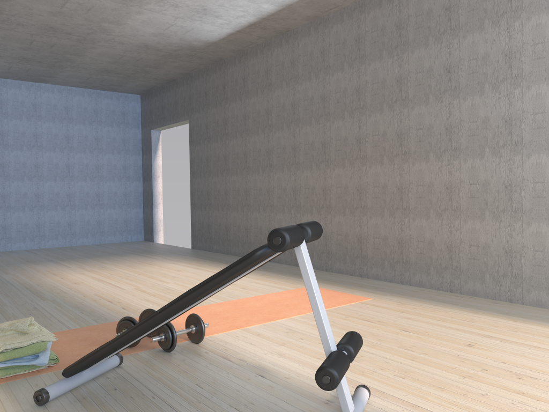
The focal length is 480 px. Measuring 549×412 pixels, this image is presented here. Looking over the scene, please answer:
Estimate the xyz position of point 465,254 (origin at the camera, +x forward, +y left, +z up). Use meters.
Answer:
(3.91, -1.57, -0.40)

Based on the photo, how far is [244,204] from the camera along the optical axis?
6413 mm

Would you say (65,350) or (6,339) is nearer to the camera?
(6,339)

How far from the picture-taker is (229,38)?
5.83m

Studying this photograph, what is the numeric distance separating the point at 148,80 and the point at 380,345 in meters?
6.54

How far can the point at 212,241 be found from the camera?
23.3 feet

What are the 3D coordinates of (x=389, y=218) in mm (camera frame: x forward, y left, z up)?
(4516, -1092, -120)

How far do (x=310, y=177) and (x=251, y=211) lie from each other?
4.05 feet

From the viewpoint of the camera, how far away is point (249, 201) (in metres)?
6.31

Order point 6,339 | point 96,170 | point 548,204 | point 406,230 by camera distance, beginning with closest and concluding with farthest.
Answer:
1. point 6,339
2. point 548,204
3. point 406,230
4. point 96,170

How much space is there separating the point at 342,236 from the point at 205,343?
254 centimetres

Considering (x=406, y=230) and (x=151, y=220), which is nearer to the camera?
(x=406, y=230)

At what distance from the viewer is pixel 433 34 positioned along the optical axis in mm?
4087

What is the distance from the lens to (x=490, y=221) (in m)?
3.74

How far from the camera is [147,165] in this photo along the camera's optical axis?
8855 mm

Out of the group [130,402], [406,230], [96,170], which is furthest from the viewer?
[96,170]

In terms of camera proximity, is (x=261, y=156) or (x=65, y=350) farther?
(x=261, y=156)

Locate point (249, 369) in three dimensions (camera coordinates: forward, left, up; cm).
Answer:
(235, 12, -81)

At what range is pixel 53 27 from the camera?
5346 millimetres

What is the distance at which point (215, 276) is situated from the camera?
1.73 metres

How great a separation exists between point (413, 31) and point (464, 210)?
1654mm

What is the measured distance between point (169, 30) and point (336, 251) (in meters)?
3.17

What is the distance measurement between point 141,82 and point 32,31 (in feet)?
8.48
